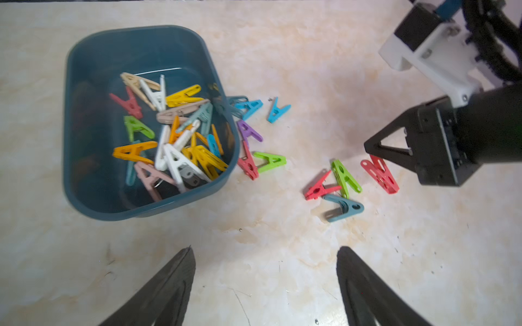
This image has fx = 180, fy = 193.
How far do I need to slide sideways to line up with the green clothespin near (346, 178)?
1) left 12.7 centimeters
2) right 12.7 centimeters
2
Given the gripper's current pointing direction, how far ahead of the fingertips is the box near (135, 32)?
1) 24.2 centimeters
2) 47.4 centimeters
1
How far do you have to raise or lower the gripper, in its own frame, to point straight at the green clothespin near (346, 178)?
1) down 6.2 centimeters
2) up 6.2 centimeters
1
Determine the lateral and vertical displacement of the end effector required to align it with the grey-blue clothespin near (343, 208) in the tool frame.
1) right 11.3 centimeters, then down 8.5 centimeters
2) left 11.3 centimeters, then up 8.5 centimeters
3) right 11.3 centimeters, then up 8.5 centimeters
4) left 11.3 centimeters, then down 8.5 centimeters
1
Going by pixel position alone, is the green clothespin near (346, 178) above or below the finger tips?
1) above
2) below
1
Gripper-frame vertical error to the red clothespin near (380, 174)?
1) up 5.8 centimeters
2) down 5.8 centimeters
2
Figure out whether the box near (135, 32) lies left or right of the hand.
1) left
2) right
1
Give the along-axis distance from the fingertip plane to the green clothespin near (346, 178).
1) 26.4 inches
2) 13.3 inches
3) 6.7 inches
3
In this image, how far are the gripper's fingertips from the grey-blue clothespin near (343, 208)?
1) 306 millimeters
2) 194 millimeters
2
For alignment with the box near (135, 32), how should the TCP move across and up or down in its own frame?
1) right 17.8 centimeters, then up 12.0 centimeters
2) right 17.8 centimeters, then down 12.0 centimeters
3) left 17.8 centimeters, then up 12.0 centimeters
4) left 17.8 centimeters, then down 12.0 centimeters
3
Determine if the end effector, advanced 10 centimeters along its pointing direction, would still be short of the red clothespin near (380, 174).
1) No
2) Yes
2
